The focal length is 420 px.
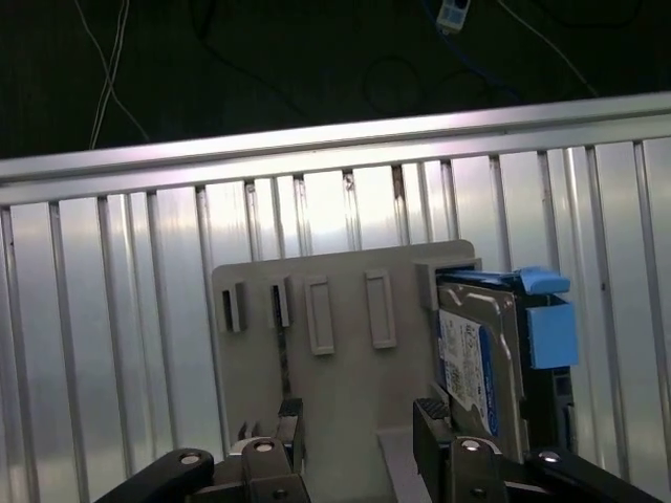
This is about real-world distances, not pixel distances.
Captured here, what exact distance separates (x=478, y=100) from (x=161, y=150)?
1039mm

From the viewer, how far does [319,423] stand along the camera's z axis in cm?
32.4

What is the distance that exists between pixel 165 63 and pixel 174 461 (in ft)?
4.188

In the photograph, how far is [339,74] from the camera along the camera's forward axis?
1144 millimetres

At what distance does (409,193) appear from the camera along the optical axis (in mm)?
334

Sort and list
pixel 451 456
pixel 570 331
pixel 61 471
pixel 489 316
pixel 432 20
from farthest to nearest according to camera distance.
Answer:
1. pixel 432 20
2. pixel 61 471
3. pixel 489 316
4. pixel 570 331
5. pixel 451 456

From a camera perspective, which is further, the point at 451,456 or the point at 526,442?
the point at 526,442

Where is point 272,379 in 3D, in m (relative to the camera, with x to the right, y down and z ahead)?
(-0.047, 0.096, 0.323)

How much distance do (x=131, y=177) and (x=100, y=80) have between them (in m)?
1.046

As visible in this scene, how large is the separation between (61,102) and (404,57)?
0.963 meters

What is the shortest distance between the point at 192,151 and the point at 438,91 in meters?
0.983

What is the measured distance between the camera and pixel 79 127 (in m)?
1.150

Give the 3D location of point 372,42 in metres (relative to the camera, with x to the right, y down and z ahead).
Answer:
(0.110, -0.590, 1.142)

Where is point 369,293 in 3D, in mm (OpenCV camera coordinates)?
(28, 29, 317)

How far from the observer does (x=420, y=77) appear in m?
1.145

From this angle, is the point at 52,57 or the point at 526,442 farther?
the point at 52,57

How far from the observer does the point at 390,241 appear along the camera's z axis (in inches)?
13.08

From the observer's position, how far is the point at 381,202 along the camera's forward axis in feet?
1.095

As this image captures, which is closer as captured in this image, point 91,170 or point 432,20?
point 91,170

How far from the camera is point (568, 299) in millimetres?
333

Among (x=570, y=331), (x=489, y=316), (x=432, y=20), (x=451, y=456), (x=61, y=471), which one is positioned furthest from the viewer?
(x=432, y=20)

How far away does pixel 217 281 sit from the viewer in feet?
1.069

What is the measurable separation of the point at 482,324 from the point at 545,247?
15.8 centimetres
